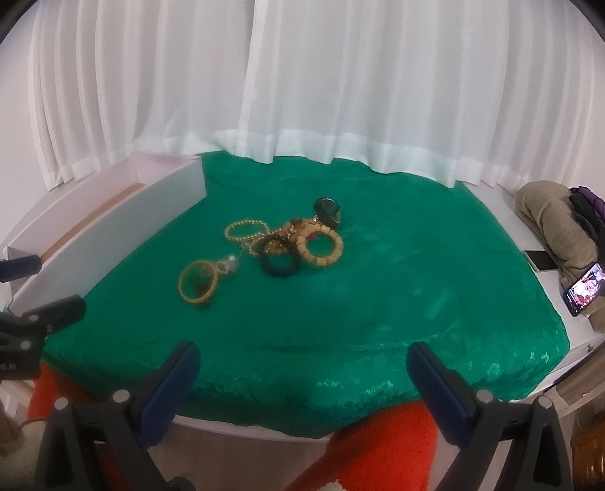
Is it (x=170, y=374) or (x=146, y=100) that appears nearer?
(x=170, y=374)

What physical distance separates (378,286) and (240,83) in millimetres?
691

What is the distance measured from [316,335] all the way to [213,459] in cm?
71.2

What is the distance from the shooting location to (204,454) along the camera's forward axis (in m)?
0.56

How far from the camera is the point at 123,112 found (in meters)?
0.66

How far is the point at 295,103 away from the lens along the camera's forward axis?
0.65m

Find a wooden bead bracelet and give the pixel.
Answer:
(321, 248)

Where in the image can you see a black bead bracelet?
[279, 257]

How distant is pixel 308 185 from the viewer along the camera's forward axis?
60.3cm

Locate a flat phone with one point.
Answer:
(541, 261)

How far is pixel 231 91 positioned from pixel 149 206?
0.47 metres

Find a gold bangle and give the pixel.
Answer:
[197,283]

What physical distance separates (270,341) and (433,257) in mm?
326

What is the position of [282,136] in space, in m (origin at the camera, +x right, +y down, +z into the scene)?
(-0.061, -0.335, 0.715)

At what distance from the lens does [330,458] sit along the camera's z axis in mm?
237

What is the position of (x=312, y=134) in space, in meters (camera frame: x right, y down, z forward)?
(0.028, -0.333, 0.699)

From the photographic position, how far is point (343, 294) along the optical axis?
1.137 feet

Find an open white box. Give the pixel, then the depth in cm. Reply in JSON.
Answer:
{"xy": [103, 247], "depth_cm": 33.3}

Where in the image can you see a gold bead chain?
[246, 230]

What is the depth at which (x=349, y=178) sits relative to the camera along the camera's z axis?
2.126ft

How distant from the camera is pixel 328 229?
0.44m

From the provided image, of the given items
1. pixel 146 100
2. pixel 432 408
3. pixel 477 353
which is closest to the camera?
pixel 432 408

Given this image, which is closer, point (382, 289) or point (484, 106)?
point (382, 289)
